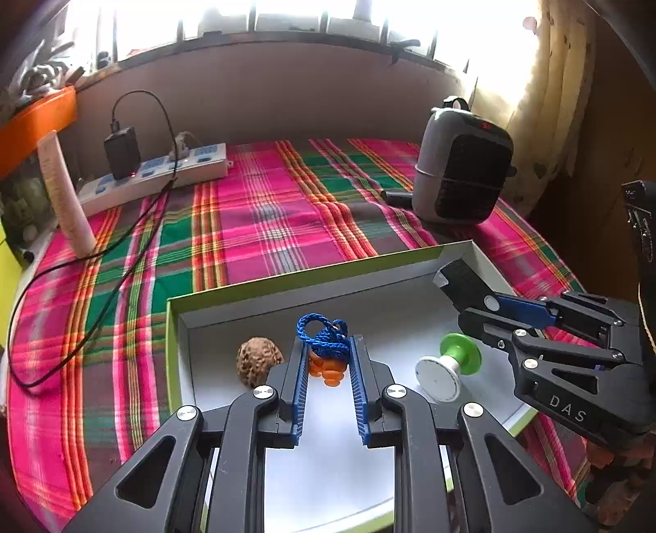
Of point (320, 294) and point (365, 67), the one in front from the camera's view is point (320, 294).
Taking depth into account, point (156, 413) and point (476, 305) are 8.5 inches apart.
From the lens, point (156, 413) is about 4.5 inches away.
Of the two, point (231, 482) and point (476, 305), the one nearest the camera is point (231, 482).
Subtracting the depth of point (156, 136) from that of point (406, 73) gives 2.7 inches.
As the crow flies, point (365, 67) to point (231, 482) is 23.8 inches.
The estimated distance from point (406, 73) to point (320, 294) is 22.1 inches.
